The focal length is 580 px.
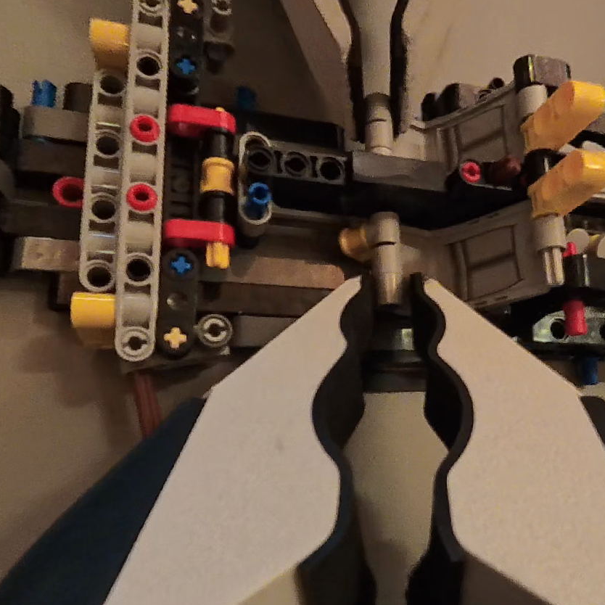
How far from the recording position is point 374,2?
20.1cm

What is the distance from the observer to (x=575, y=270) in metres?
0.135

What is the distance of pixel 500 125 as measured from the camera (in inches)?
5.50

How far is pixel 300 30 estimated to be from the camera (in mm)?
151

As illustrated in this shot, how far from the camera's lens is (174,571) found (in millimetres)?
70

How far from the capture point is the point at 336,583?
70 millimetres

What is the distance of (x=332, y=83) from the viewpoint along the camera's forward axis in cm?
15.3
